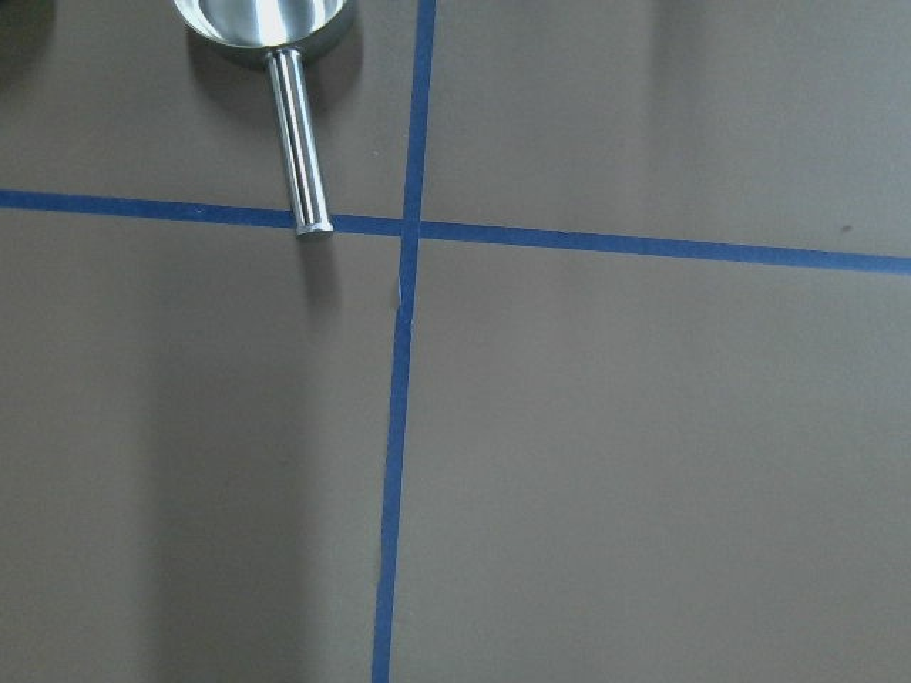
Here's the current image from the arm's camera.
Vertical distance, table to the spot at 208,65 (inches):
0.0
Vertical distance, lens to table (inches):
14.8
